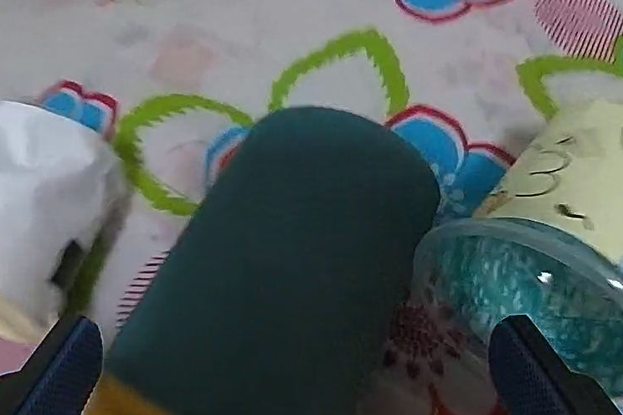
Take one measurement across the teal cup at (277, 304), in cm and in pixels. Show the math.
True span: about 6.4 cm
Opposite edges: (171, 248), (381, 360)
Span in the image = sqrt((381 - 171)^2 + (360 - 248)^2) = 238 px
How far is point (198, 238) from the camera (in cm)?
13.3
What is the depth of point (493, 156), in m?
0.187
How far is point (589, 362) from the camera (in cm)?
12.9
